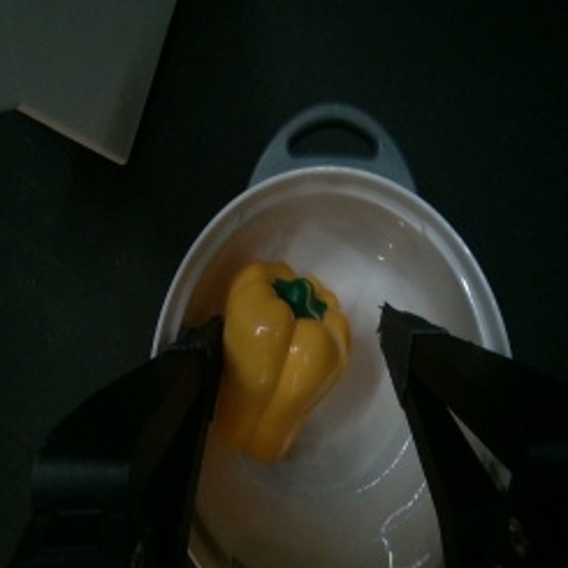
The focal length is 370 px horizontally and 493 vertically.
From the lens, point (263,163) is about 162 millimeters away.
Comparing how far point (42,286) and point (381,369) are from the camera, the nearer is point (381,369).
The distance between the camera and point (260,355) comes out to 116 millimeters.
